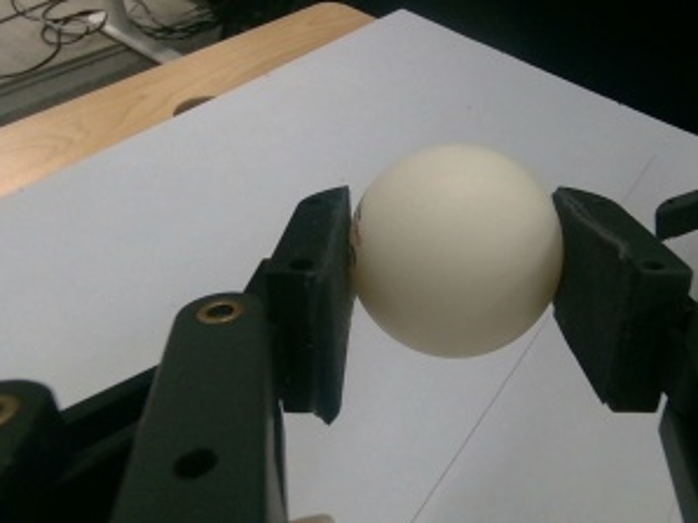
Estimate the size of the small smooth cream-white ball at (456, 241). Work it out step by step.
Real span ≈ 4.4 cm
Edges: (456, 146), (456, 355)
Apparent span = 355 - 146 = 209 px
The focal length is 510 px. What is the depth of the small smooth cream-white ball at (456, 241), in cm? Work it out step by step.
Distance = focal length · real span / apparent span = 510 · 4.4 / 209 = 10.7 cm
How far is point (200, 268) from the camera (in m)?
0.280
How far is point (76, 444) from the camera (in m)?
0.069
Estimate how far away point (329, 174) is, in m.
0.351
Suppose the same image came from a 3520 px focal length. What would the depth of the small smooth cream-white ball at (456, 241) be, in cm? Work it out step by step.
Distance = focal length · real span / apparent span = 3520 · 4.4 / 209 = 74.1 cm
